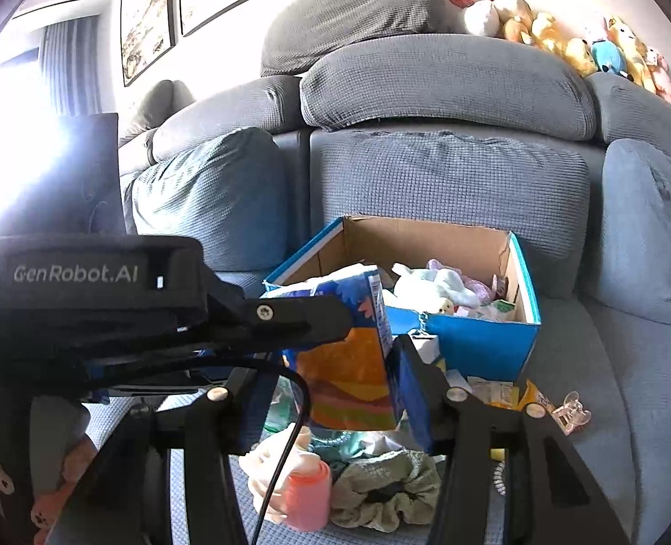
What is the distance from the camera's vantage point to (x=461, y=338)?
0.250m

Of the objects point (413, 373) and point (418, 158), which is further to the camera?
point (418, 158)

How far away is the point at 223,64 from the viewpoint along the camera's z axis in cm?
81.3

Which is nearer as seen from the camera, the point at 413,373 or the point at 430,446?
the point at 430,446

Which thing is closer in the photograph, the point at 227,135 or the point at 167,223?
the point at 227,135

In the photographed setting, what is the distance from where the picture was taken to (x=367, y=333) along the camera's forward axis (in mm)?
107

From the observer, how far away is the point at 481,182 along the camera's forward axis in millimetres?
403

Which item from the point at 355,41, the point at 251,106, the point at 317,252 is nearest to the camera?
the point at 317,252

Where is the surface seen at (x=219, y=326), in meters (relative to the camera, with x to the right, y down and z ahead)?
(-0.031, 0.014, 0.068)

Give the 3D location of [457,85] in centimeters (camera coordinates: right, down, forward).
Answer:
(24.4, -37.3, 42.1)

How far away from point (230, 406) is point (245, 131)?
0.588 metres

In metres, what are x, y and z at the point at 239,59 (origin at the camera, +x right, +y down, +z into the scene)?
(-0.370, -0.813, 0.781)

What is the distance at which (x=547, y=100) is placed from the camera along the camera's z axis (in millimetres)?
343

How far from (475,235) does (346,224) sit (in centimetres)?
23.4

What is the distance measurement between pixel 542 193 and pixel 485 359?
0.312 meters

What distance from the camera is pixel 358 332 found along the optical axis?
4.25 inches

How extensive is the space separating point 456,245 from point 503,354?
0.243 metres

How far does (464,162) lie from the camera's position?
41.3 centimetres

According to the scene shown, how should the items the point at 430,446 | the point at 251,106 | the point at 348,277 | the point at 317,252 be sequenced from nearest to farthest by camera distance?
the point at 430,446 → the point at 348,277 → the point at 317,252 → the point at 251,106

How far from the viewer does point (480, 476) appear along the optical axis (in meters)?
0.042

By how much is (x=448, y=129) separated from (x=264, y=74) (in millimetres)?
568

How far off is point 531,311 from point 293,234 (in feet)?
1.863

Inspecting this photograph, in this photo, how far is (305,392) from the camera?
0.109 metres
